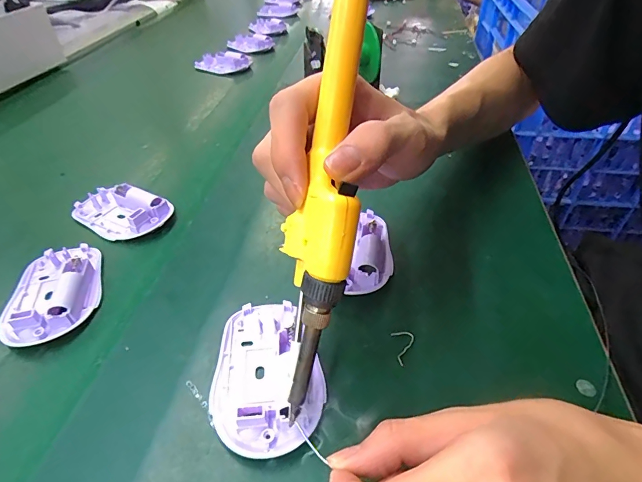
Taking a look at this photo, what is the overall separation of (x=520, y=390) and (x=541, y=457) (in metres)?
0.099

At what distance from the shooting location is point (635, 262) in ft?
1.204

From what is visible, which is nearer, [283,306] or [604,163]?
[283,306]

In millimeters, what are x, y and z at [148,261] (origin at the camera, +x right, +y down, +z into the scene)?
(-136, 16, 319)

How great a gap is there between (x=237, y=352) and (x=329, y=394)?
0.062m

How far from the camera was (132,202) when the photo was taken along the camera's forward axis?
1.186 feet

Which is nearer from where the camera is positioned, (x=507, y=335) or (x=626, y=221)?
(x=507, y=335)

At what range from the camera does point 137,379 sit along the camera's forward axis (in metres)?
0.243

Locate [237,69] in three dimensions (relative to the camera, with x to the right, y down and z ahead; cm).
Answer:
(-12.9, -26.7, 62.7)

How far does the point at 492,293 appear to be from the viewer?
29.0 centimetres

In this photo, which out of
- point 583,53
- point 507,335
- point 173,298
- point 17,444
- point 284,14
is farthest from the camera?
point 284,14

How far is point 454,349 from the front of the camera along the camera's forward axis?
0.252 metres

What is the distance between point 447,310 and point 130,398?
205 millimetres

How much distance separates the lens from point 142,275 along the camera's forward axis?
0.308 m

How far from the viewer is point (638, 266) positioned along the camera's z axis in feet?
1.189

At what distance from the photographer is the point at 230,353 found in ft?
0.806

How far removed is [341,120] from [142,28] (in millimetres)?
837

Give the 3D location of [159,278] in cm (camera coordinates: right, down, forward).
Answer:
(-11.9, 2.8, 29.7)

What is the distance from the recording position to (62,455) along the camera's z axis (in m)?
0.203

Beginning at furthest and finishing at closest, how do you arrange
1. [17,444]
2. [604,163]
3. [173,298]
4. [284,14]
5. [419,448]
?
[284,14]
[604,163]
[173,298]
[17,444]
[419,448]

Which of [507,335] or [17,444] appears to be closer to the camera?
[17,444]

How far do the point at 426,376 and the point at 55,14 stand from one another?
946 millimetres

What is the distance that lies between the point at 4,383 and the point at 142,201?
0.172m
